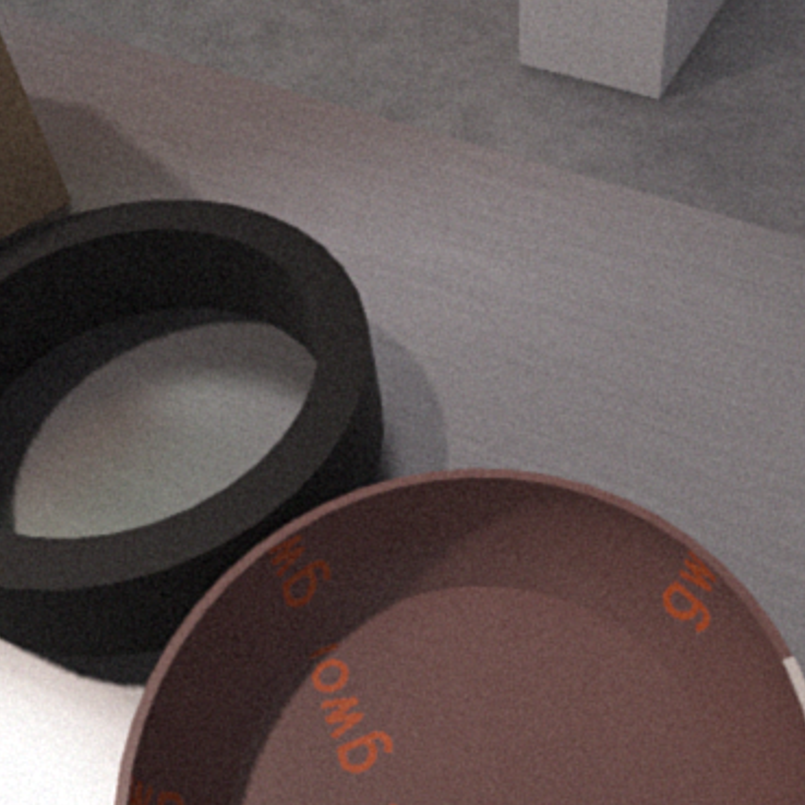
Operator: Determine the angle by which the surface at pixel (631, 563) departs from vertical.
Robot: approximately 26°
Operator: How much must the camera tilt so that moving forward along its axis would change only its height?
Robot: approximately 39°
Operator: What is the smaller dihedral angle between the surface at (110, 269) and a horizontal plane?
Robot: approximately 90°
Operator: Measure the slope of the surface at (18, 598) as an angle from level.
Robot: approximately 89°
